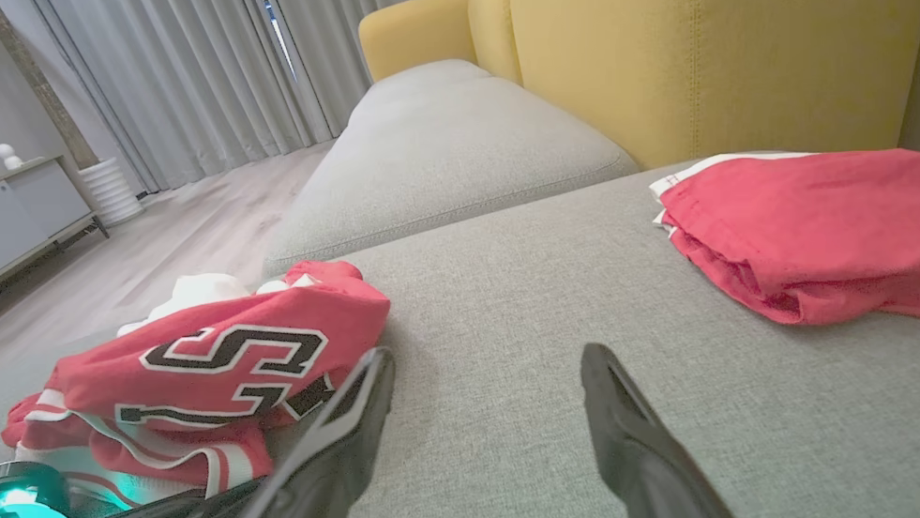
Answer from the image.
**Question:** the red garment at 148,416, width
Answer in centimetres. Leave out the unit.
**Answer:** 8.2

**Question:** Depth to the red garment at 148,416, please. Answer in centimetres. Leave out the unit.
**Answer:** 19.2

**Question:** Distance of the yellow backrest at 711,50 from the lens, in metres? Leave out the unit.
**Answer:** 0.496

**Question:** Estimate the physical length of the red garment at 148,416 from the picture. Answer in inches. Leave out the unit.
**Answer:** 6.3

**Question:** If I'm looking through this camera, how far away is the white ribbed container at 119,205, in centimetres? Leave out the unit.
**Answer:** 279.0

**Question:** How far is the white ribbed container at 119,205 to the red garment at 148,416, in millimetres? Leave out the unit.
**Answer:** 3420

